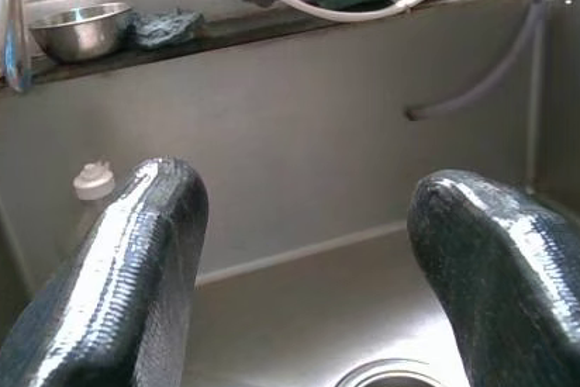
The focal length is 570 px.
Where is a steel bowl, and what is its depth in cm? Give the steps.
Position in the image: (82, 34)
Opposite edges: (40, 44), (133, 21)
Size in the image = sqrt((133 - 40)^2 + (44 - 21)^2) = 96 px
Actual size ≈ 7.7 cm
Depth = focal length * actual size / size in the image = 570 * 7.7 / 96 = 45.7 cm
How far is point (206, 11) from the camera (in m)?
0.520
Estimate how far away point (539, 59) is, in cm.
56.2
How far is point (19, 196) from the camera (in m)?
0.490
